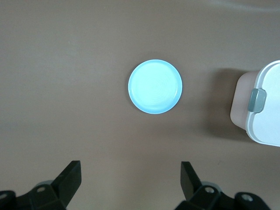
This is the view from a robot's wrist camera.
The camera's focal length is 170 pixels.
Operator: So how far away from us is the blue plate at (155,86) in this picture?
1: 119.6 cm
2: 485.0 cm
3: 59.4 cm
4: 240.8 cm
Robot: 3
Operator: Which is closer to the camera if you compare pixel (181,24) and pixel (52,193)?
1: pixel (52,193)
2: pixel (181,24)
Robot: 1
Operator: How far from the blue plate at (155,86) is pixel (133,160)?
1: 28.5 cm
2: 266.5 cm
3: 126.5 cm
4: 60.1 cm
Robot: 1
